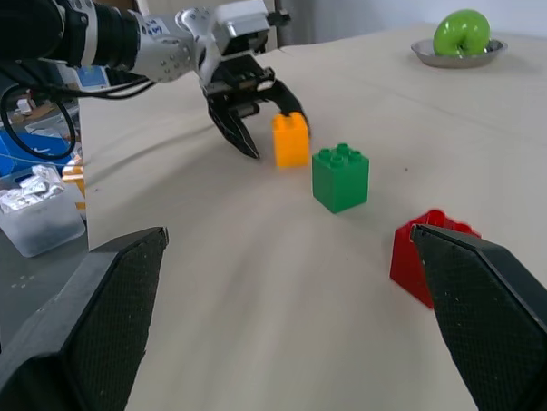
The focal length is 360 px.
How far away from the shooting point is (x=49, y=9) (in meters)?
0.283

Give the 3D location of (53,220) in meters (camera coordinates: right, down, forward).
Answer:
(-0.812, 0.053, 1.311)

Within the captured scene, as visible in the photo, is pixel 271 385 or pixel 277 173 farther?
pixel 277 173

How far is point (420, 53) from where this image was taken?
1.901 feet

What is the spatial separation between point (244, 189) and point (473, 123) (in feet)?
0.853

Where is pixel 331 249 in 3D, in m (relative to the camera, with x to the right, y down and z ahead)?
(0.040, 0.030, 0.246)

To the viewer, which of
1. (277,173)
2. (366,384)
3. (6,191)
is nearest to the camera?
(366,384)

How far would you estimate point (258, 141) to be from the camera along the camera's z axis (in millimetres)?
396

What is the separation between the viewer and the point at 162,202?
318 millimetres

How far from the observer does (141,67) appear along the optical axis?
1.204ft

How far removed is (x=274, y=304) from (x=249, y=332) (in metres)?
0.023

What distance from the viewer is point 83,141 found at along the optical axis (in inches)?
17.76

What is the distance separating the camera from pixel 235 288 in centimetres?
22.7

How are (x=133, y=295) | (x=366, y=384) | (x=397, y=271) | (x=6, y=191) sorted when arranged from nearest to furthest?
(x=133, y=295), (x=366, y=384), (x=397, y=271), (x=6, y=191)

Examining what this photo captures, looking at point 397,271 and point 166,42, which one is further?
point 166,42

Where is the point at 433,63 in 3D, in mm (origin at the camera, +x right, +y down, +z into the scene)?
(257, -228, 573)

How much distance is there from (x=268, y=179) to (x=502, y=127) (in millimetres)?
252

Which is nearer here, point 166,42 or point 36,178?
point 166,42

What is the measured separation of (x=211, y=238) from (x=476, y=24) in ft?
1.723

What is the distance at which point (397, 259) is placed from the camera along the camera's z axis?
0.678 feet

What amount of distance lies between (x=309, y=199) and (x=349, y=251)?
0.071 m

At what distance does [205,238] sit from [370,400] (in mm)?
159

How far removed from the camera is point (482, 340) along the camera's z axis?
0.072 meters
